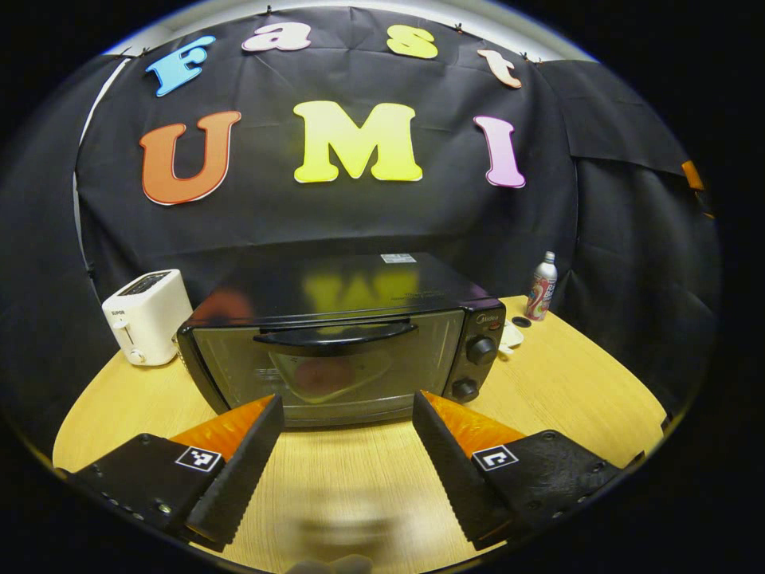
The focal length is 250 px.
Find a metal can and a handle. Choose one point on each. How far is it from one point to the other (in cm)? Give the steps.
Metal can: at (544, 276), depth: about 42.5 cm
Handle: at (360, 333), depth: about 18.7 cm
Gap in the image plane: about 40.8 cm
Depth gap = 42.5 - 18.7 = 23.8 cm
Distance = sqrt(gap in the image plane^2 + depth gap^2) = sqrt(40.8^2 + 23.8^2) = 47.2 cm
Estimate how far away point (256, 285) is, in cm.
27.6
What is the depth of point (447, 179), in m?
0.569
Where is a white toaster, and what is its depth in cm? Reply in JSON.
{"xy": [148, 309], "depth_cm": 31.8}
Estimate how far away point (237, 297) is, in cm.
24.5
